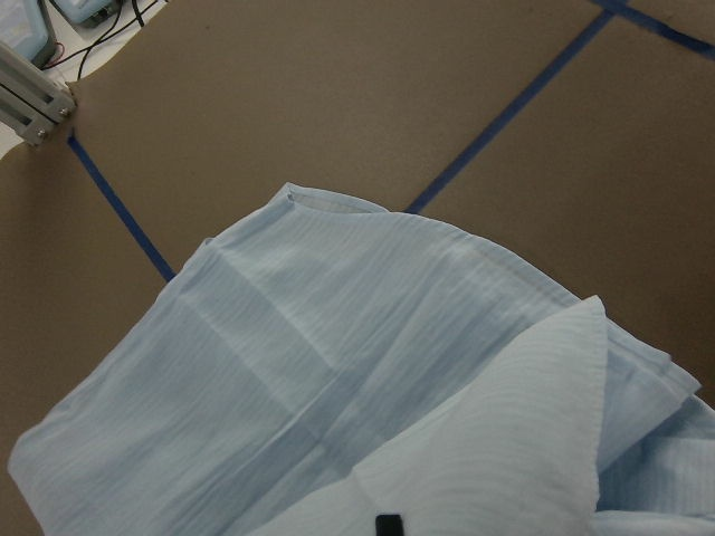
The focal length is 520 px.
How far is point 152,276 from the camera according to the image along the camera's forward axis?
0.45 metres

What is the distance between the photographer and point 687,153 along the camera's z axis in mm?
333

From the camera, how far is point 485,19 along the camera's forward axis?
16.70 inches

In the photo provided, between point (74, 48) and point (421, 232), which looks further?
point (74, 48)

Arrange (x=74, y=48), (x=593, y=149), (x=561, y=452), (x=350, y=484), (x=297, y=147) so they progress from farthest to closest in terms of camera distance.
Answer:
(x=74, y=48) > (x=297, y=147) > (x=593, y=149) > (x=350, y=484) > (x=561, y=452)

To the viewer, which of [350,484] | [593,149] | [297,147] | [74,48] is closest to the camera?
[350,484]

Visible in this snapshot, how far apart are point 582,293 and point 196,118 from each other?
0.38 meters

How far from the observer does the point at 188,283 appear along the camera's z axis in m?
0.42

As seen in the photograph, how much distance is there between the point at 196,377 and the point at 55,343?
0.16 meters

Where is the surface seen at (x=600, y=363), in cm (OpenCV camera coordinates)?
(9.5, 3.8, 20.4)

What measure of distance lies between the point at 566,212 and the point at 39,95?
51.4cm

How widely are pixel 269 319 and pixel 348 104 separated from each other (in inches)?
7.69

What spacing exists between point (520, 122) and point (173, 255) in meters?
0.30

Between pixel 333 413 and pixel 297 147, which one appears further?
pixel 297 147

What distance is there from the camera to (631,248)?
0.32 m

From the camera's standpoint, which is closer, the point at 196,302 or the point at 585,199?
the point at 585,199

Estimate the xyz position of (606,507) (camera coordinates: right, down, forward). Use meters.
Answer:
(0.134, 0.131, 0.280)

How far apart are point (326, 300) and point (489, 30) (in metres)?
0.26

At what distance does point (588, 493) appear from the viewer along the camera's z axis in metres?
0.17

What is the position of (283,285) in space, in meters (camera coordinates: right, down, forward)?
(-0.058, 0.014, 0.393)

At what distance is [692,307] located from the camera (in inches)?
11.86

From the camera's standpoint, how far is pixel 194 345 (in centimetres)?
40.2

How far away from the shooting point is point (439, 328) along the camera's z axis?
13.49 inches
